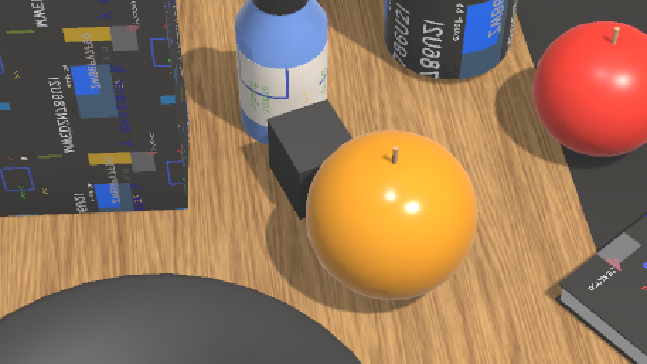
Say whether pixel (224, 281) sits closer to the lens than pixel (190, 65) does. Yep
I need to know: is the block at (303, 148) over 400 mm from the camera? Yep
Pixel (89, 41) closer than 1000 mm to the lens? Yep
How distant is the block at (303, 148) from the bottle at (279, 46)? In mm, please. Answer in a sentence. The distance separating the bottle at (279, 46) and the block at (303, 148) is roughly 54 mm.
